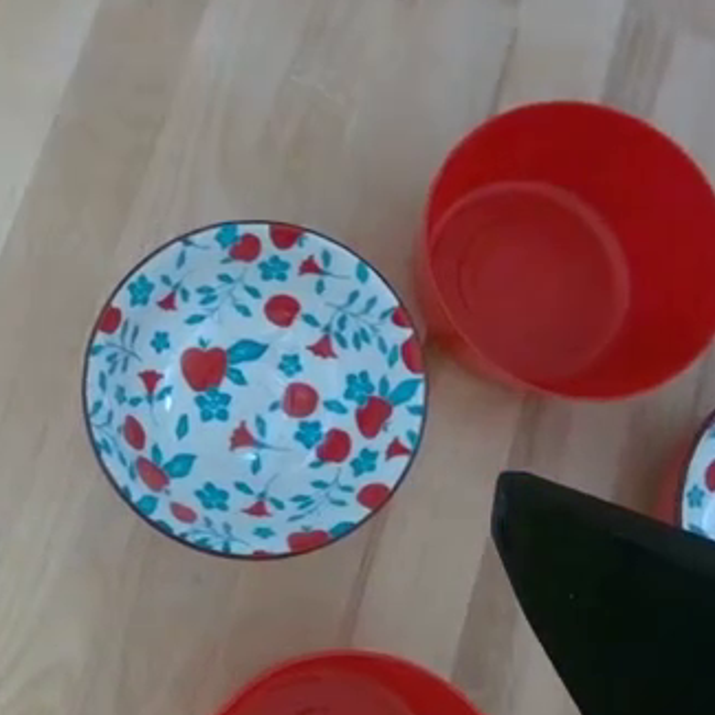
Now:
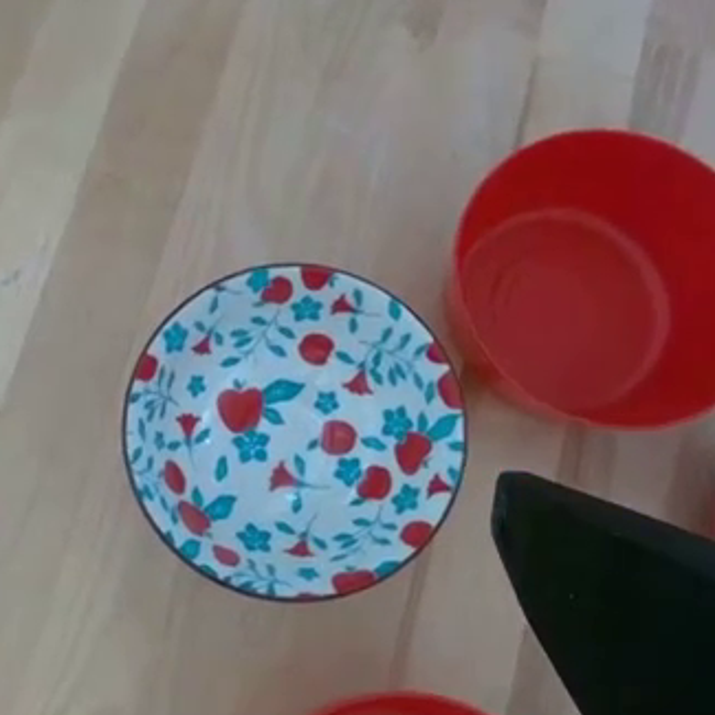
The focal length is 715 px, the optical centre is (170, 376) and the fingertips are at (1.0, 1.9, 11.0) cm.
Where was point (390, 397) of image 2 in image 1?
[354, 361]
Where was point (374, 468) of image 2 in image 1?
[334, 432]
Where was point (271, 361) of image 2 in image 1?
[236, 321]
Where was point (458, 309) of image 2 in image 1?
[425, 275]
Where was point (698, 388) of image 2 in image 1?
[653, 363]
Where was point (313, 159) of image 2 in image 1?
[288, 118]
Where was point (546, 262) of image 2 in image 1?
[514, 234]
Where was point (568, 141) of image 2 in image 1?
[543, 112]
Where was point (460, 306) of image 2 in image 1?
[427, 273]
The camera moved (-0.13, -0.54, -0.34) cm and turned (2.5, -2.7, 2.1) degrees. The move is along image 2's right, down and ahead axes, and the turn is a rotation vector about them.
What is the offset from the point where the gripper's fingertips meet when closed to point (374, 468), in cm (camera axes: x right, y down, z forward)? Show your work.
In image 1: (334, 432)
Lens distortion: small, but the parallax is too slight for a reliable depth
Depth ~ 28.0 cm
Right of the camera = (x - centre x) * depth / focal length = (374 - 170) * 28.0 / 715 = 8.0 cm
Down from the camera = (y - centre y) * depth / focal length = (468 - 376) * 28.0 / 715 = 3.6 cm
Offset = (right, down, depth) - fingertips = (8.0, 3.6, 28.0) - (1.0, 1.9, 11.0) = (7.0, 1.7, 17.0) cm
Between the fingers? no
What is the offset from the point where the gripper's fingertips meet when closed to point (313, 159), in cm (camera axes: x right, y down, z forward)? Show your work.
In image 1: (288, 118)
Lens distortion: small, but the parallax is too slight for a reliable depth
Depth ~ 32.8 cm
Right of the camera = (x - centre x) * depth / focal length = (313 - 170) * 32.8 / 715 = 6.6 cm
Down from the camera = (y - centre y) * depth / focal length = (159 - 376) * 32.8 / 715 = -10.0 cm
Offset = (right, down, depth) - fingertips = (6.6, -10.0, 32.8) - (1.0, 1.9, 11.0) = (5.6, -11.9, 21.8) cm
Between the fingers? no
